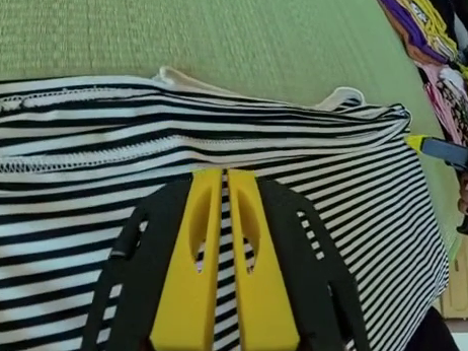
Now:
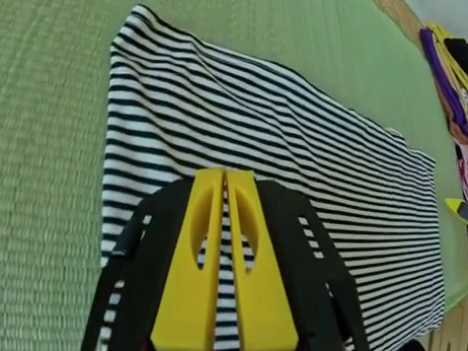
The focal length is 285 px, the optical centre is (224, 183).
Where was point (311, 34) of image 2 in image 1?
out of view
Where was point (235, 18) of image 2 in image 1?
[62, 21]
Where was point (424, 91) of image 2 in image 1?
[371, 18]
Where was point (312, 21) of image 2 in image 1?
out of view
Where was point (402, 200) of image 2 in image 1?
[377, 177]
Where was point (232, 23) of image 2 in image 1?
[57, 31]
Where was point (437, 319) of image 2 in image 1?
[442, 285]
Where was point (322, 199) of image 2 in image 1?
hidden
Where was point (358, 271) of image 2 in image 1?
hidden
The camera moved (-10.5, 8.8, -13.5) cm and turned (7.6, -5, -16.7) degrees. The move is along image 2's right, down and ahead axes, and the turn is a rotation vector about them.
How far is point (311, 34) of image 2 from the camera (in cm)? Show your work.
Match in image 1: out of view, so can't triangulate
Depth by eye ~ 49.7 cm
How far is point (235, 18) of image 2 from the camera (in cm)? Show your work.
Match in image 1: (62, 21)
Lens distortion: too large to triangulate
Depth by eye ~ 39.0 cm
